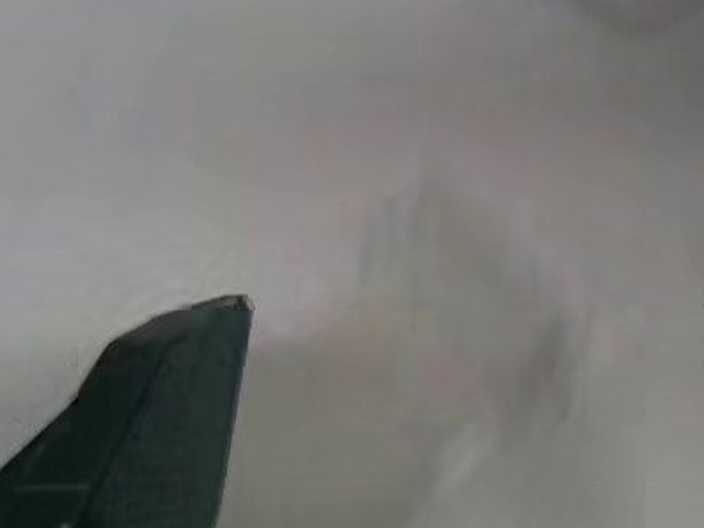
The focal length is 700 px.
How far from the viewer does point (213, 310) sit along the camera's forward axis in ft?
0.30

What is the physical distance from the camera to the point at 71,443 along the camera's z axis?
6.4 cm

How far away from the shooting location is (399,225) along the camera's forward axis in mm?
152

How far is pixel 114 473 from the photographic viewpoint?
6.3 cm

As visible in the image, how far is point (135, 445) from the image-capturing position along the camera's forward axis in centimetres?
6.6
